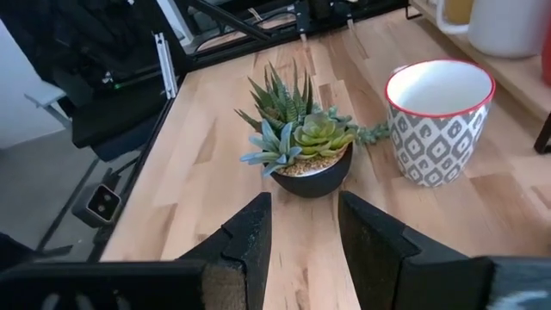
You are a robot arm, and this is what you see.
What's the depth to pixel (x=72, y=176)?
217.5 centimeters or so.

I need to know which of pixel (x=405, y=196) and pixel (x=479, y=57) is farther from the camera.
Pixel (x=479, y=57), I'd say.

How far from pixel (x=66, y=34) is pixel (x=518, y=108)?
Somewhere around 154.6 centimeters.

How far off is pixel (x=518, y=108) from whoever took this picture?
That's 32.9 centimeters.

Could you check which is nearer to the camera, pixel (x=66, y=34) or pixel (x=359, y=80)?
pixel (x=359, y=80)

